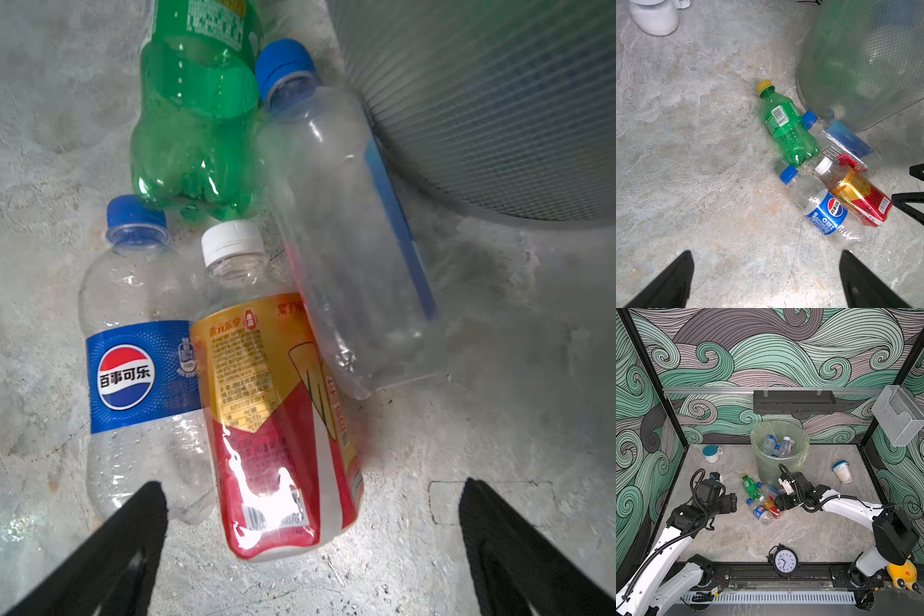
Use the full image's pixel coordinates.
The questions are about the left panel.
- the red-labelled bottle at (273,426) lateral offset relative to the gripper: 1.3 centimetres left.
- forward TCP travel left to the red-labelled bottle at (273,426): 3.6 centimetres.
